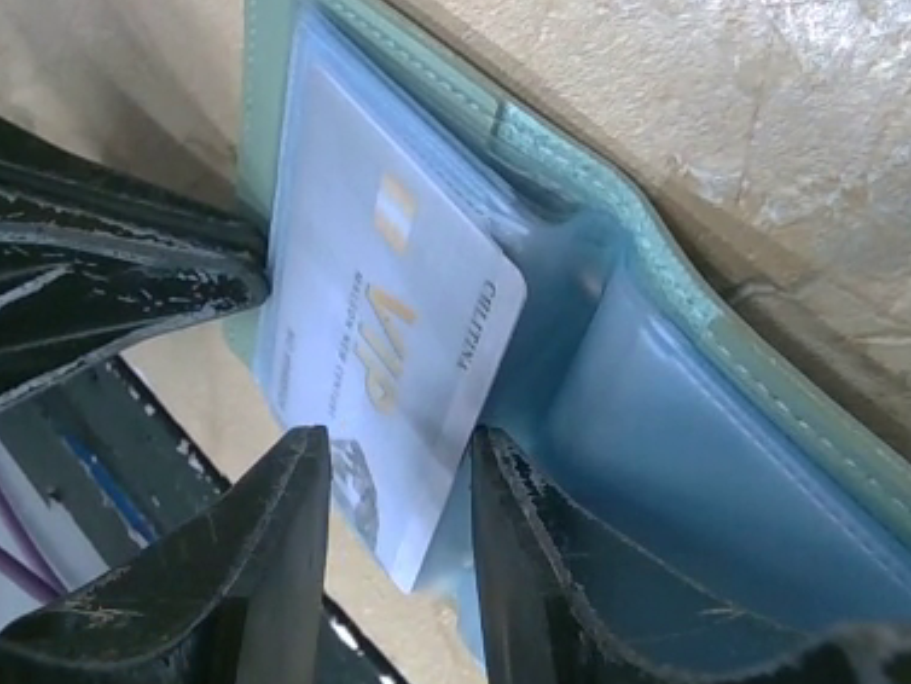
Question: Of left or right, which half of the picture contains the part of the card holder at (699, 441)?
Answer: right

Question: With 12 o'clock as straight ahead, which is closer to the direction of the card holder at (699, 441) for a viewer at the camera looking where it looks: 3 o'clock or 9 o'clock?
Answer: 3 o'clock

